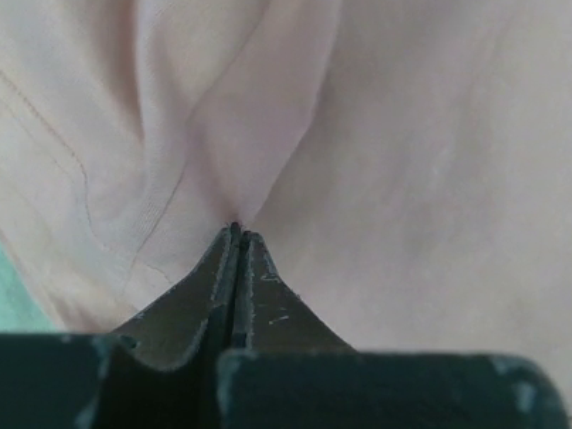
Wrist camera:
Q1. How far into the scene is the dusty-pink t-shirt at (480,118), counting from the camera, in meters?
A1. approximately 0.192 m

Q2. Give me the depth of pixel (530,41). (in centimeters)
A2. approximately 18.4 cm

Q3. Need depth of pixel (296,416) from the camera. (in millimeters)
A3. approximately 32 mm

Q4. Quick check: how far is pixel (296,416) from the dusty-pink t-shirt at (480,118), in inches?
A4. approximately 7.0 in

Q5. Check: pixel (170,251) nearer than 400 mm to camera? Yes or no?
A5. yes

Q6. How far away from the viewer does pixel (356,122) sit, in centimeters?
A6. approximately 18.8 cm

